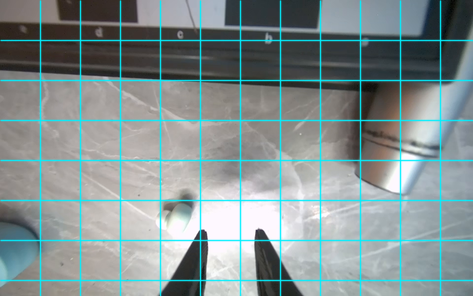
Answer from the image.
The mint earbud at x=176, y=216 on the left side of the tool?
Yes.
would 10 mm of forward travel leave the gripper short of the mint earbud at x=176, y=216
Yes.
